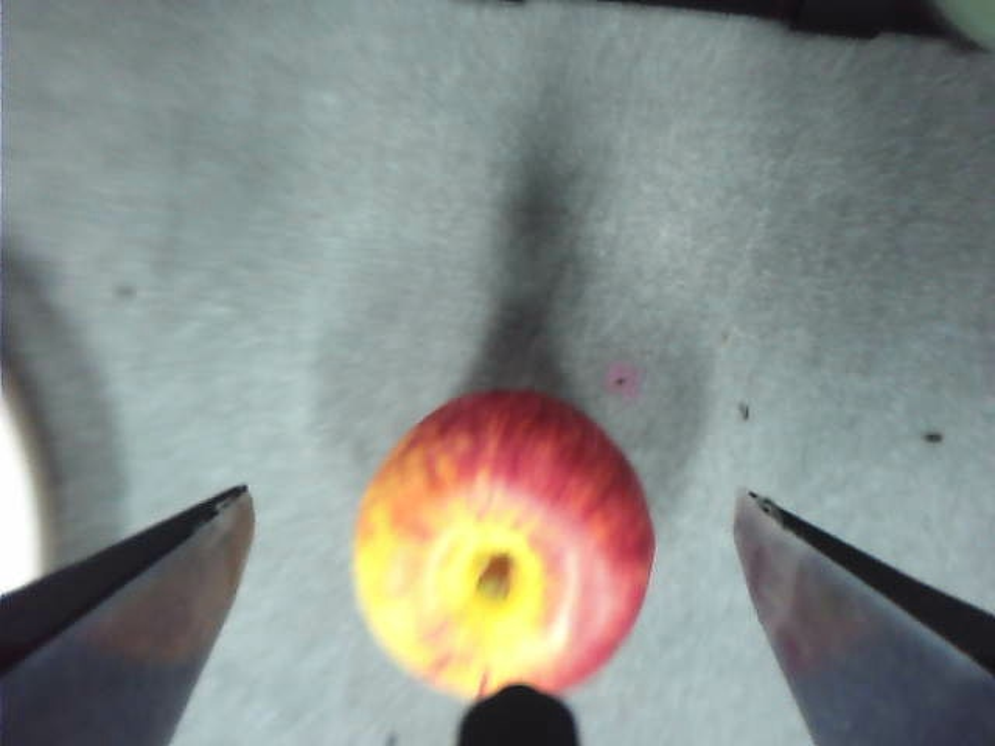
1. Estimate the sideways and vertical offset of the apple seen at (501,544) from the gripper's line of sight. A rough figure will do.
left 2 mm, then down 19 mm
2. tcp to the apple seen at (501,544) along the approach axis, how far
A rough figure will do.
15 mm
